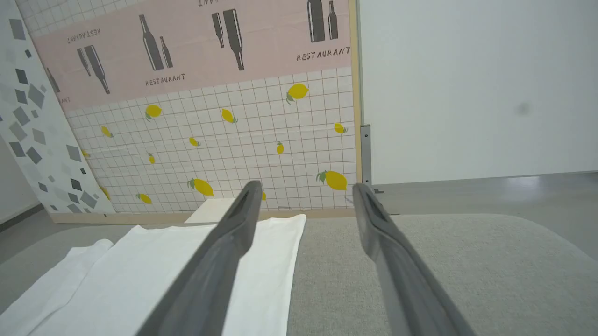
- Which is nearer to us in this shot, pixel (87, 150) or pixel (292, 291)?
= pixel (292, 291)
- Camera-to-pixel (152, 29) range (cm)? Just the number.
= 79.9
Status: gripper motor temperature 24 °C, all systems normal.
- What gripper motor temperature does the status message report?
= 24 °C
- Can you see whether the spot at (154, 275) or pixel (405, 272) is farther from the camera?
= spot at (154, 275)
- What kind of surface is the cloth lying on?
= It is lying on a grey, fabric-like surface.
- Range to pixel (101, 268) (cm)? Just the number.
= 37.9
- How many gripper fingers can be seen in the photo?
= Two gripper fingers can be seen.
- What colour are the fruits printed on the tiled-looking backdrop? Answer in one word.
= Yellow
